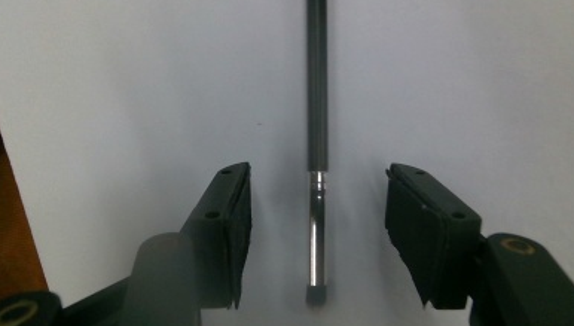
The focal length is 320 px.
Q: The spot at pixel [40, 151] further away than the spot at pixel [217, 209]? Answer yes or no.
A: Yes
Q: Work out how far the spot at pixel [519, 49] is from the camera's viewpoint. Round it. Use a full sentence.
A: Relative to the camera, the spot at pixel [519, 49] sits at a depth of 11 cm.
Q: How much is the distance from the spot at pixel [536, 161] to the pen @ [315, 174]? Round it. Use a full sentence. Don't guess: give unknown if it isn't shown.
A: A straight line from the spot at pixel [536, 161] to the pen @ [315, 174] would be 8 cm long.
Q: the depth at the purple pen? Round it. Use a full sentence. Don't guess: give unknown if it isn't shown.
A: unknown
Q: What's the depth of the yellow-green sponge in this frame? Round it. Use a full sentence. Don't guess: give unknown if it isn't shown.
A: unknown
